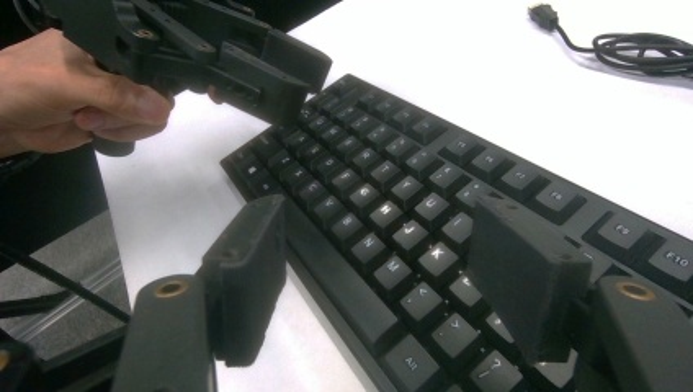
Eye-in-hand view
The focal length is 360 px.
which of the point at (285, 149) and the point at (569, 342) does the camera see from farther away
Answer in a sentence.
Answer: Of the pair the point at (285, 149) and the point at (569, 342), the one farther out is the point at (285, 149).
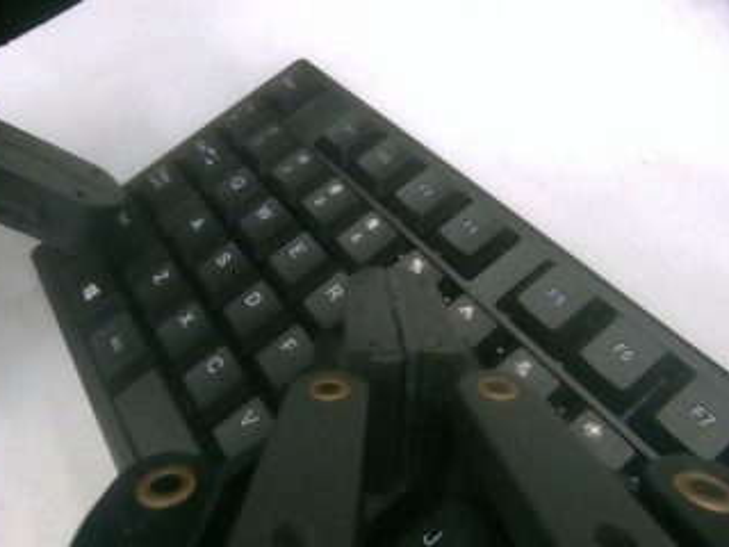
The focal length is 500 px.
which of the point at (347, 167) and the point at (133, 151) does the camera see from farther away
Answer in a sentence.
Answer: Of the pair the point at (347, 167) and the point at (133, 151), the one farther out is the point at (133, 151).
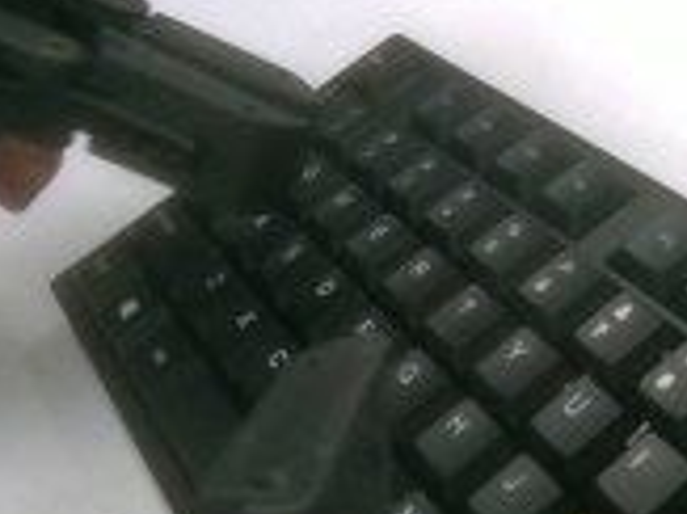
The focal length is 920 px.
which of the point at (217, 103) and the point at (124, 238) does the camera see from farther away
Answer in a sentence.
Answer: Of the pair the point at (217, 103) and the point at (124, 238), the one farther out is the point at (124, 238).
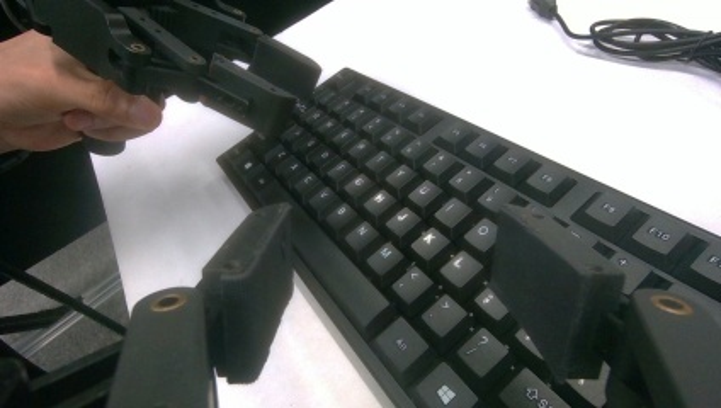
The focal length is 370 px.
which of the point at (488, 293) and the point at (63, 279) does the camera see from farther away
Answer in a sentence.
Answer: Of the pair the point at (488, 293) and the point at (63, 279), the one farther out is the point at (63, 279).
